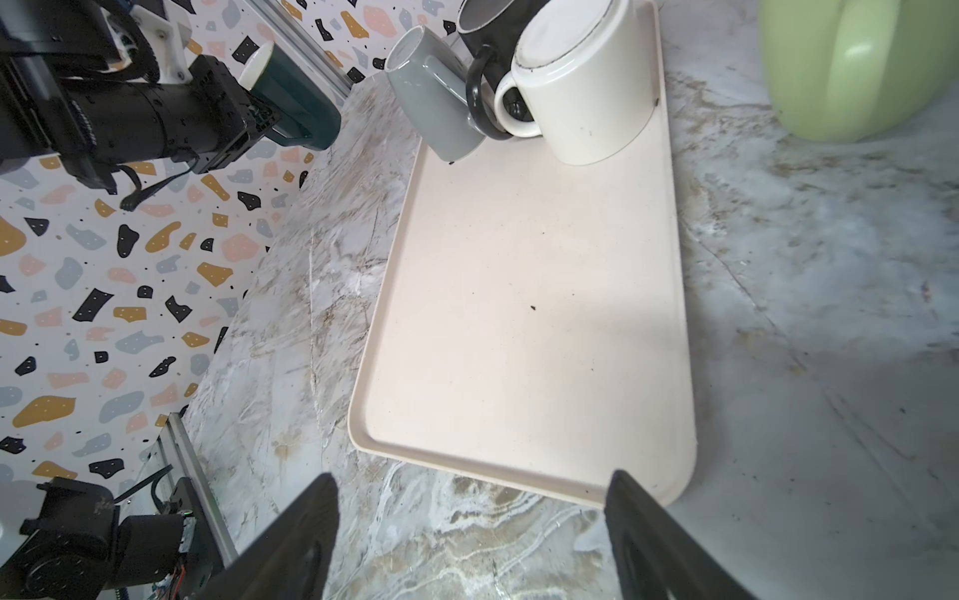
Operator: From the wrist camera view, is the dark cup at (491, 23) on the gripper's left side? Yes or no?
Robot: No.
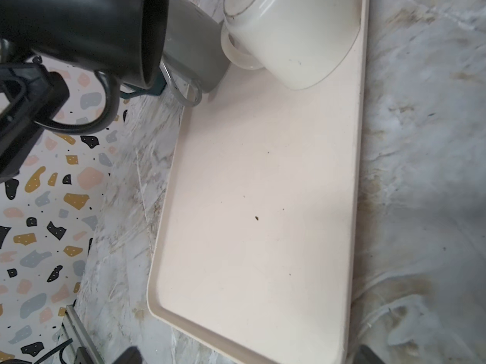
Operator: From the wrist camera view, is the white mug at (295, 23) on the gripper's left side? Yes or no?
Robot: No.
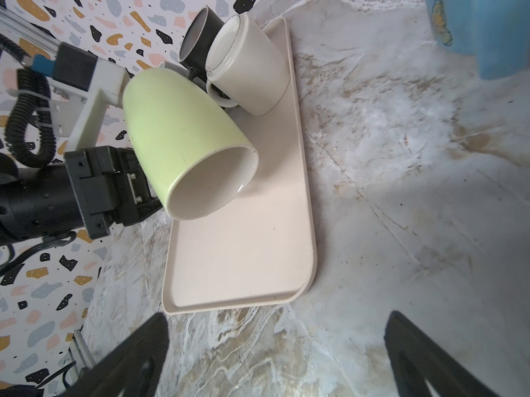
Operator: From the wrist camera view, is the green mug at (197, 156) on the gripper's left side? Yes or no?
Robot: Yes.
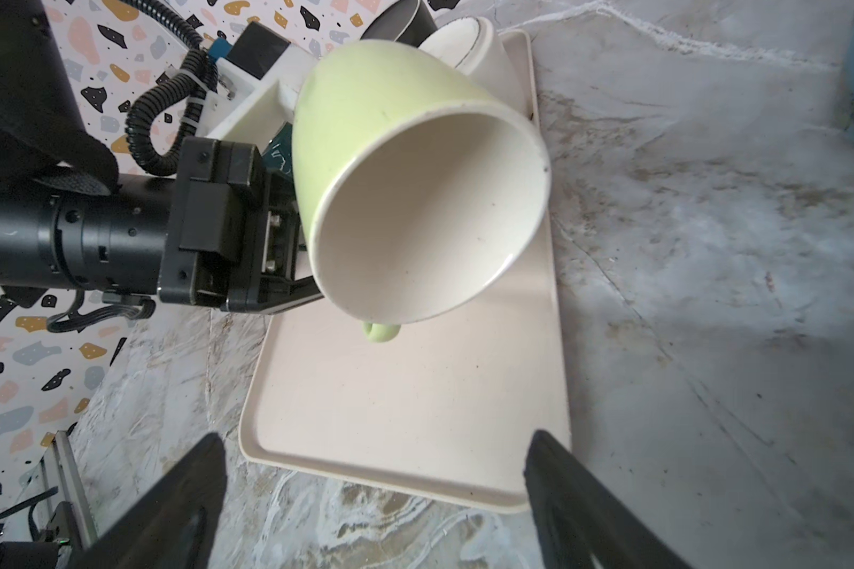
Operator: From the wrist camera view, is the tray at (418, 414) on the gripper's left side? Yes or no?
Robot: No.
